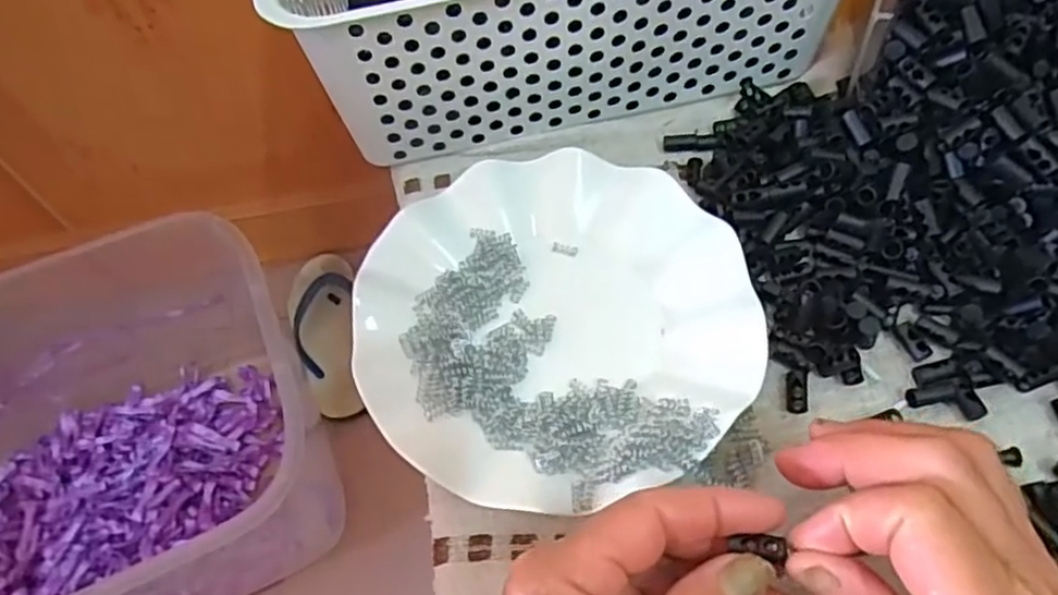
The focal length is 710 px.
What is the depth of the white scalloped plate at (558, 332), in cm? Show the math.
Opposite edges: (351, 340), (768, 340)
Physical size ≈ 19.9 cm
Size in the image = 768 − 351 = 417 px
Distance from the camera = focal length × physical size / size in the image = 710 × 19.9 / 417 = 33.9 cm
